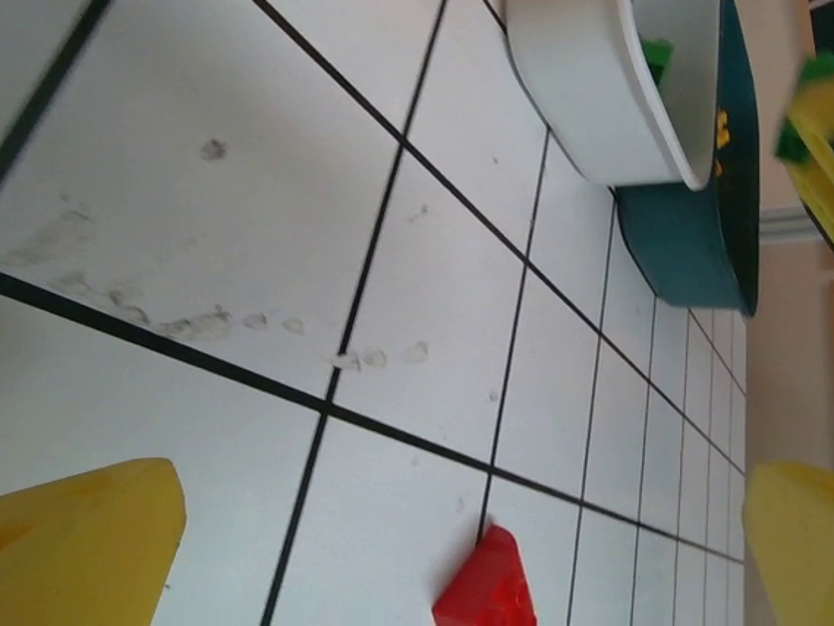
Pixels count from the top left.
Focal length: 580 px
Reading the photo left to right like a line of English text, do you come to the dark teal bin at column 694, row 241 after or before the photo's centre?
after
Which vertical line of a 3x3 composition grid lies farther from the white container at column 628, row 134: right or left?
left
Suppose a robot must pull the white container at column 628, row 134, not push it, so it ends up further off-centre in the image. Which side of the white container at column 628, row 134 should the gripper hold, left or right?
right
